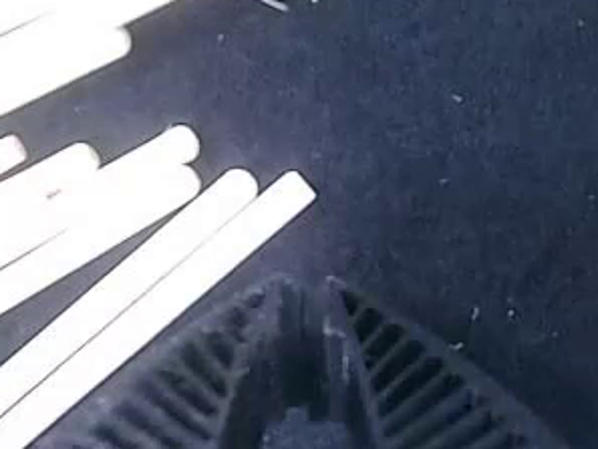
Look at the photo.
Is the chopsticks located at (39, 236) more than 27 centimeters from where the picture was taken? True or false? False
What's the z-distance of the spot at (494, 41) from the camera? It's about 13.3 centimeters away.
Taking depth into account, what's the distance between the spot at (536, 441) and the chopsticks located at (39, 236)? The distance is about 8.3 centimeters.
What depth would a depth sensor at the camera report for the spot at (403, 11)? Around 13.5 centimeters.
